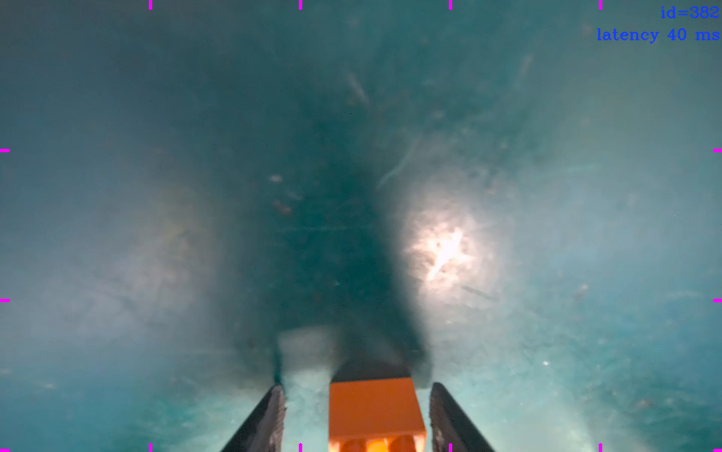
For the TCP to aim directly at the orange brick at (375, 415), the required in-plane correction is 6 mm right and 0 mm down.
